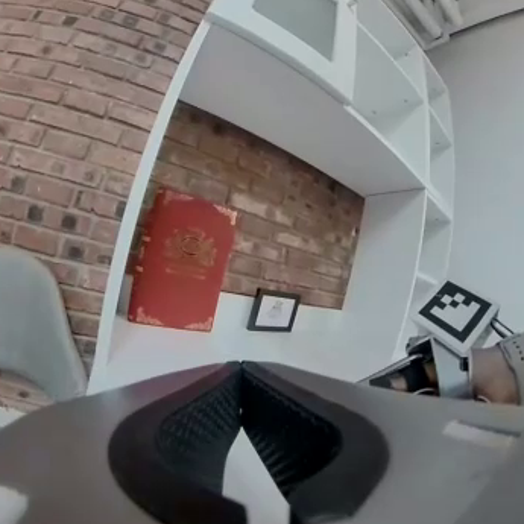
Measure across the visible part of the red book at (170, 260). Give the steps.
True size ≈ 17.9 cm
Endpoints: (138, 252), (223, 274)
Size in pixels = sqrt((223 - 138)^2 + (274 - 252)^2) = 88 px
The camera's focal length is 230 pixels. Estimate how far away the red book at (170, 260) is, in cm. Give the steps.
Distance from the camera = focal length * true size / size in pixels = 230 * 17.9 / 88 = 46.8 cm
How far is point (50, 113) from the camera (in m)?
0.403
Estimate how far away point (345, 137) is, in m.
0.483
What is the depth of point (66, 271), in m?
0.458
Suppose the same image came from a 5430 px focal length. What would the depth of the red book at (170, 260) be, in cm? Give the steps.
Distance from the camera = focal length * true size / size in pixels = 5430 * 17.9 / 88 = 1104.5 cm
